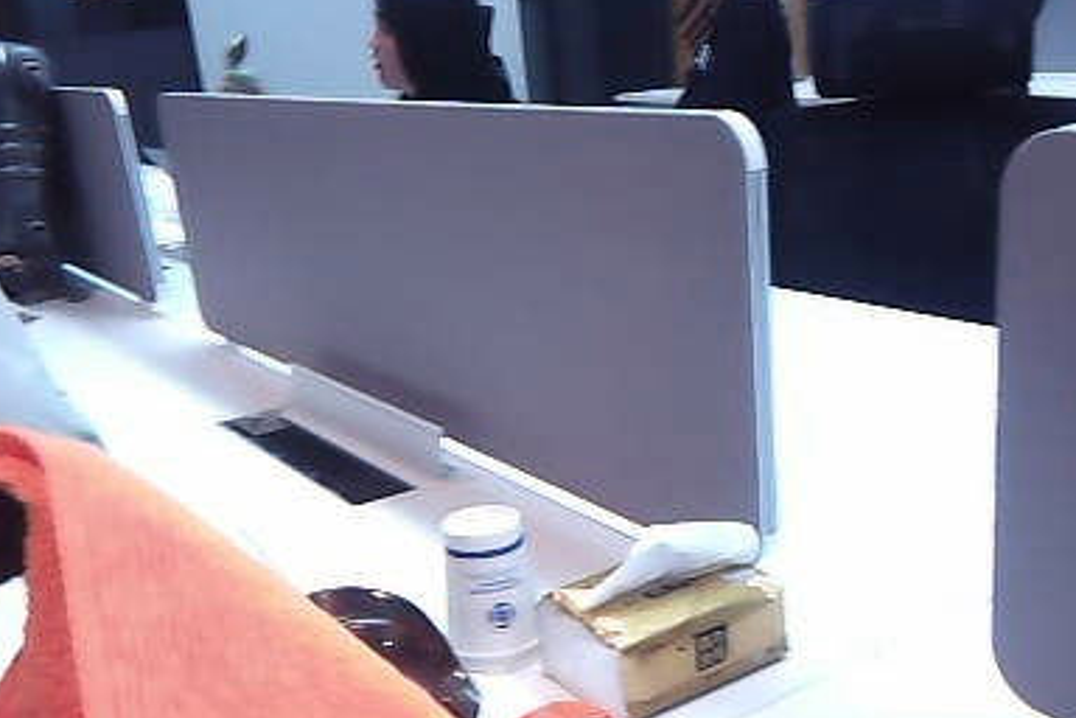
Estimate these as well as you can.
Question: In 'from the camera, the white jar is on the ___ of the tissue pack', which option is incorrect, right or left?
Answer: Right

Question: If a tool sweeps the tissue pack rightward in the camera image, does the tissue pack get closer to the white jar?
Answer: No

